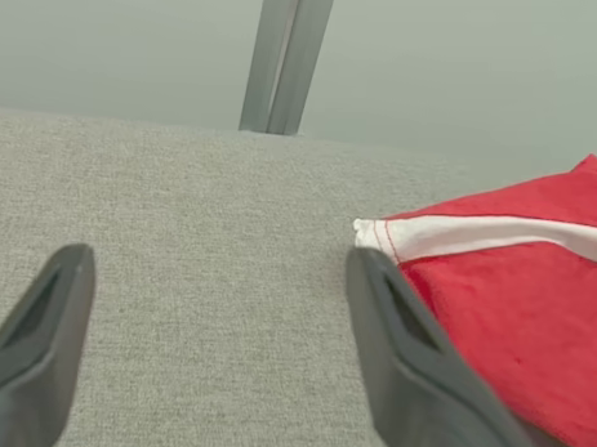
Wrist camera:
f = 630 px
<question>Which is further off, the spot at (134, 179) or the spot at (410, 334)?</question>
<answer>The spot at (134, 179).</answer>
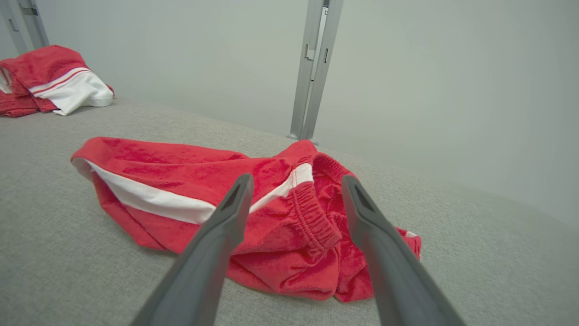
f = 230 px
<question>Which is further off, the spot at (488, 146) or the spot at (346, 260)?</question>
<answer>The spot at (488, 146).</answer>
